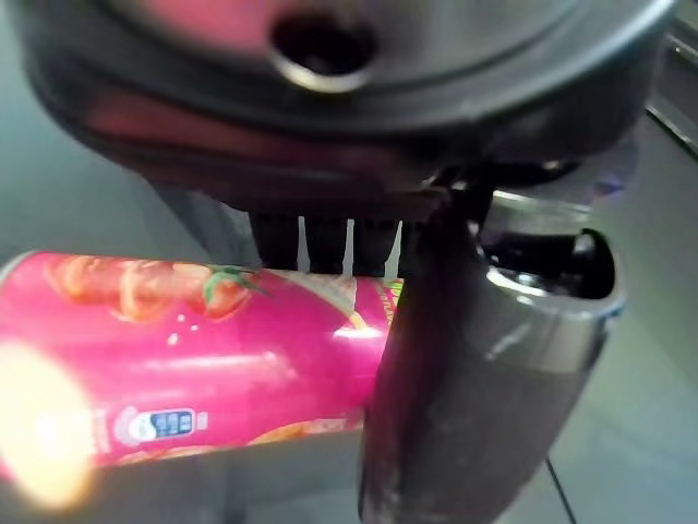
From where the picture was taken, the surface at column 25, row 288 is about 8.9 centimetres away.
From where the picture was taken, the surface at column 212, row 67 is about 4.5 centimetres away.
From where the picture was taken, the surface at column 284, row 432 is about 10.6 centimetres away.
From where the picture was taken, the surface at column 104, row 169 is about 18.1 centimetres away.
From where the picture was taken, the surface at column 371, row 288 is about 12.4 centimetres away.
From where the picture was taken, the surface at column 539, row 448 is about 6.8 centimetres away.
